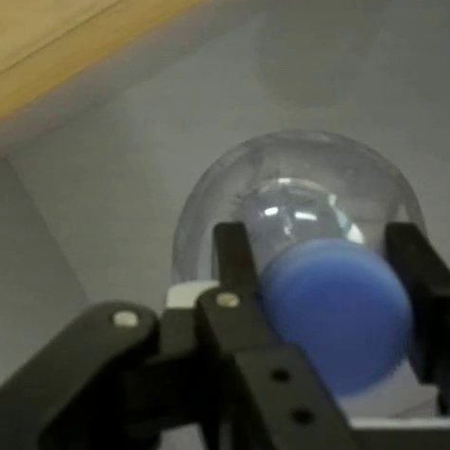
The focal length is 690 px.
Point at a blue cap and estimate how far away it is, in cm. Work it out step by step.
Position in the image: (337, 319)
Edges: (289, 249), (395, 369)
Apparent size = √((395 − 289)² + (369 − 249)²) = 160 px
Physical size ≈ 3.2 cm
Distance = focal length × physical size / apparent size = 690 × 3.2 / 160 = 13.8 cm
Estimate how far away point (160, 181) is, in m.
0.582
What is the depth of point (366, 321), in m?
0.141
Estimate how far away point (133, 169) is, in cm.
58.3
